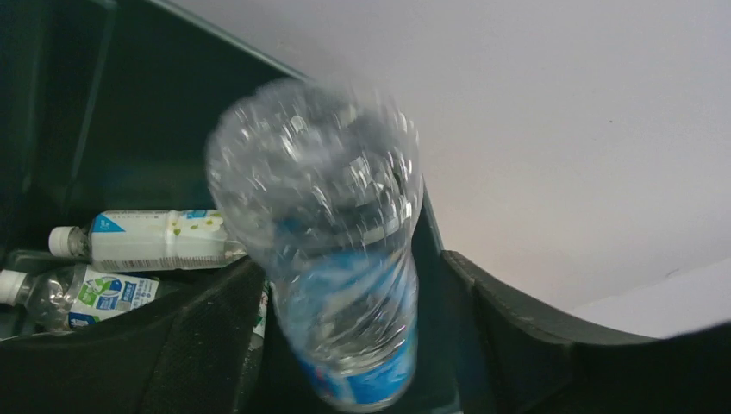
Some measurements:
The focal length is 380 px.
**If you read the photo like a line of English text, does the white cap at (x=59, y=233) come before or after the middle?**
Before.

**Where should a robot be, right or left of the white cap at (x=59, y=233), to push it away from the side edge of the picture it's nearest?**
Left.

